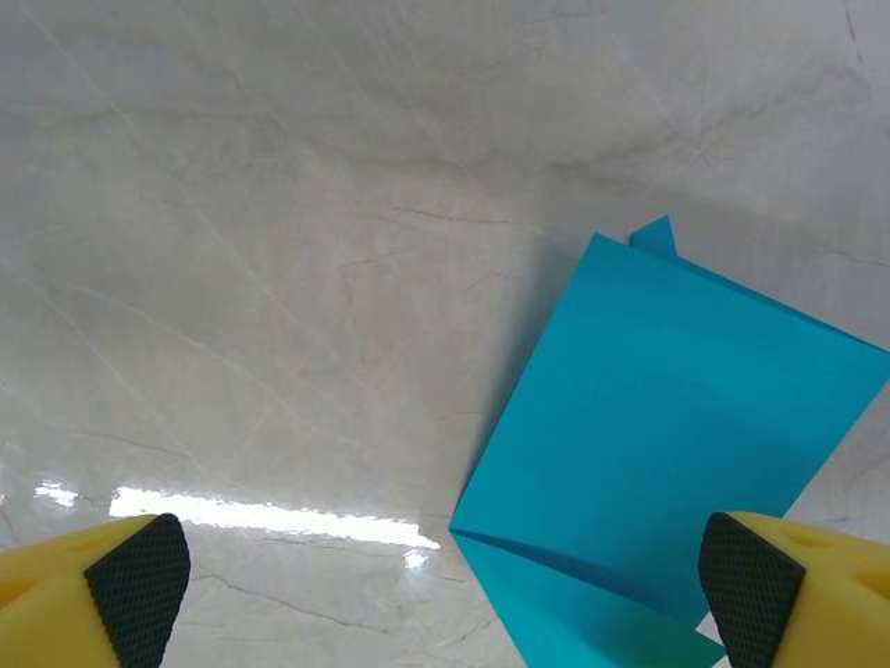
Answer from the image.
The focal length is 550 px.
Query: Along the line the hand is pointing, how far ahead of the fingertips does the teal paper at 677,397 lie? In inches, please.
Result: 2.7in
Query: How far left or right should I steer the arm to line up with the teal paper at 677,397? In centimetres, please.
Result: right: 7.0cm
